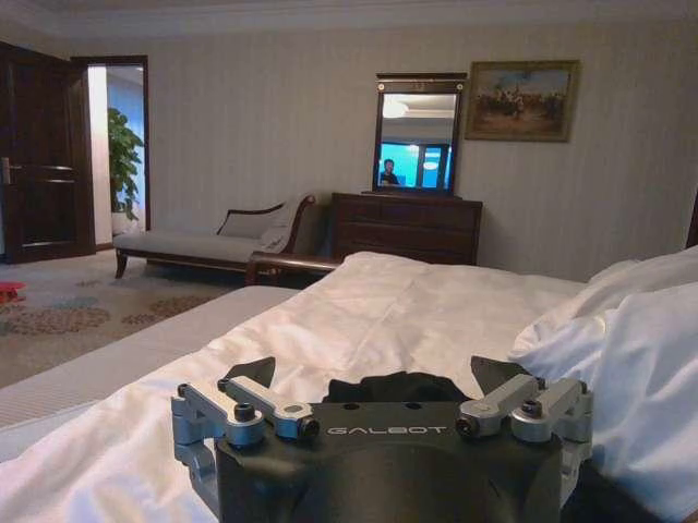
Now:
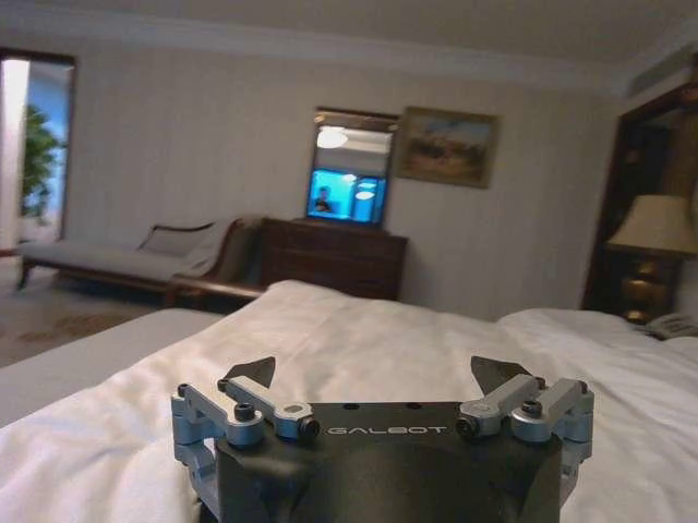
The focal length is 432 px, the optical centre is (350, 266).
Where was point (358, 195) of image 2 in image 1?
[425, 164]
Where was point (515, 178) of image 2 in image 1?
[600, 127]
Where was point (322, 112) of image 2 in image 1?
[383, 80]
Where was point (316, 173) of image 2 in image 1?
[382, 144]
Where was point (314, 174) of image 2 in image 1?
[380, 145]
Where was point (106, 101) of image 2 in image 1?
[176, 95]
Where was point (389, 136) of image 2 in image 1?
[456, 97]
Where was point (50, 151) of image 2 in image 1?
[133, 150]
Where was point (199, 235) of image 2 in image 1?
[271, 216]
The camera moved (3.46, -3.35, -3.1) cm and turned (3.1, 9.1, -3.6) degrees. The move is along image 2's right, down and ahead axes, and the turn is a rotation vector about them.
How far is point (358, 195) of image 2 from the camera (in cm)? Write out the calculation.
Same point in image 1: (425, 164)
Lens distortion: small
Corrected for the turn = (425, 164) rotated by (-3.1, -9.1, 3.6) degrees = (361, 192)
Shift in x = 361 − 358 = 3 px, too small to triangulate
Depth by eye ≈ 366.6 cm
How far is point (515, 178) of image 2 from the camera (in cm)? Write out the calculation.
Same point in image 1: (600, 127)
Lens distortion: small
Corrected for the turn = (600, 127) rotated by (-3.1, -9.1, 3.6) degrees = (519, 174)
Shift in x = 519 − 515 = 4 px, too small to triangulate
Depth by eye ≈ 354.7 cm
